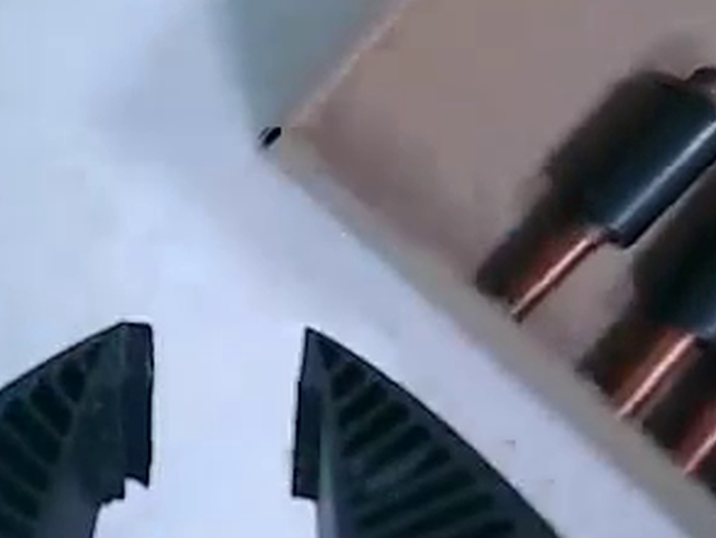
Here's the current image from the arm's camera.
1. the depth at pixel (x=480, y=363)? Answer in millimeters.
256
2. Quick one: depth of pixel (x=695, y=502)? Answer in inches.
8.7
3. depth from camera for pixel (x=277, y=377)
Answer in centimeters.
25.0
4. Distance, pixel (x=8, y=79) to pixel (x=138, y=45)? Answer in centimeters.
3.1
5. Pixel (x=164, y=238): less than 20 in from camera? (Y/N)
Y
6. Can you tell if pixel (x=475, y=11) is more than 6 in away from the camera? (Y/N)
Y
